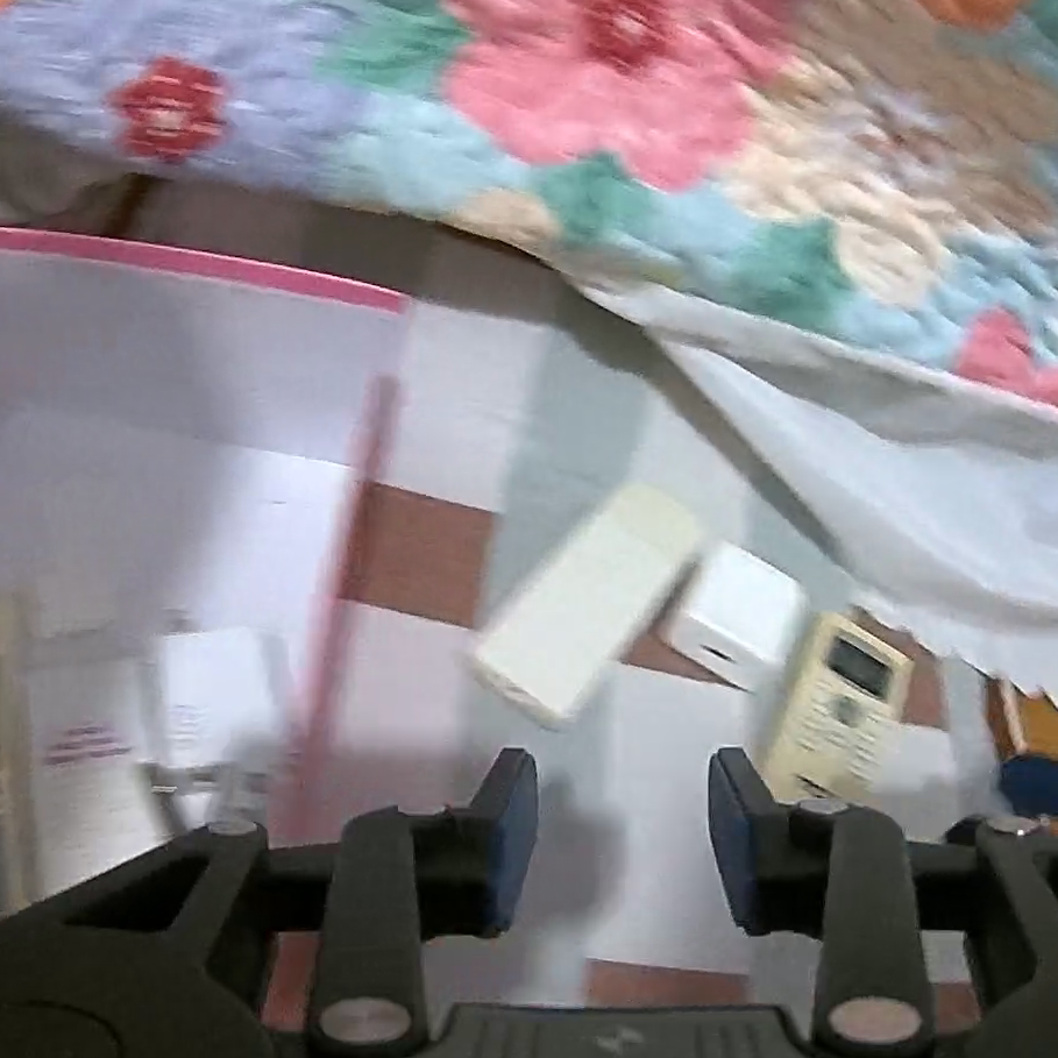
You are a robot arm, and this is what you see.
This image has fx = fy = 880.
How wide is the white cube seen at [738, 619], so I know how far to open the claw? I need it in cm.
5.7 cm

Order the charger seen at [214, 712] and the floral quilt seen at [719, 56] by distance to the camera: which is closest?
the charger

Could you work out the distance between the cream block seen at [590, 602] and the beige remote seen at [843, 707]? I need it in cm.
12.8 cm

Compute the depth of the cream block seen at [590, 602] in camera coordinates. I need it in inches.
15.2 in

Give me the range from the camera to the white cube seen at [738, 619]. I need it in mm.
392 mm

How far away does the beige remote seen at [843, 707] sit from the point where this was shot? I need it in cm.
39.6 cm

